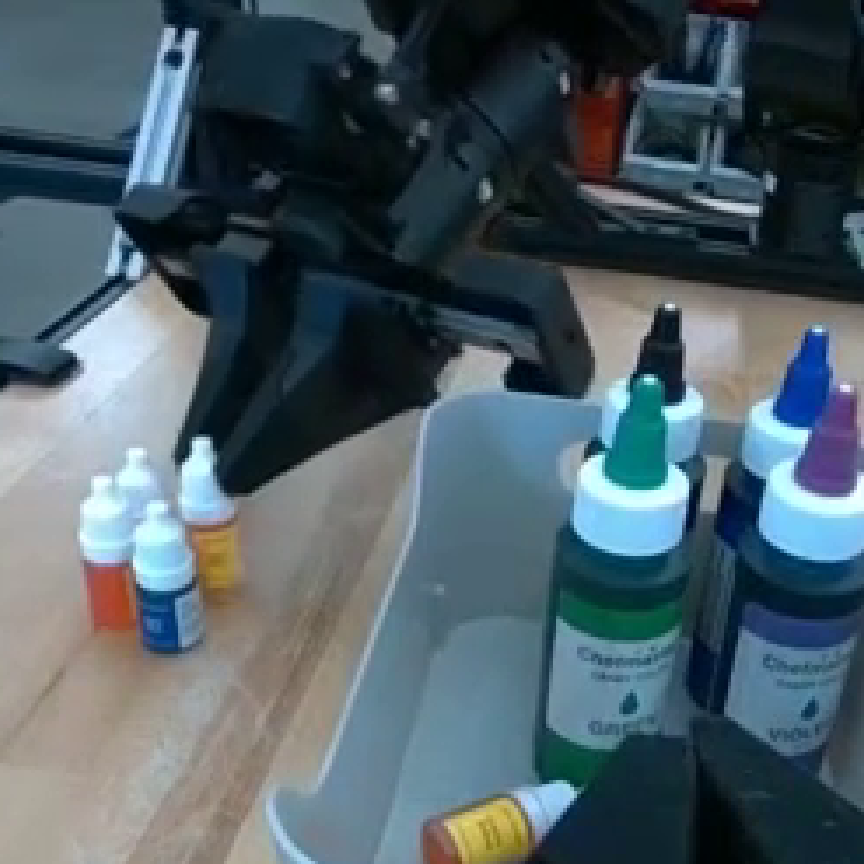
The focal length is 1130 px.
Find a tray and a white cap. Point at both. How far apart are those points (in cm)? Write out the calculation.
Tray: pixel (435, 729), depth ≈ 33.2 cm
White cap: pixel (627, 522), depth ≈ 26.6 cm
Gap across the image ≈ 7.9 cm
Depth gap = 33.2 − 26.6 = 6.6 cm
Distance = √(gap across the image² + depth gap²) = √(7.9² + 6.6²) = 10.3 cm
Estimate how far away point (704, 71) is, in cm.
213.9
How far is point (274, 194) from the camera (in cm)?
36.5
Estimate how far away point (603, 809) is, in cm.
8.2
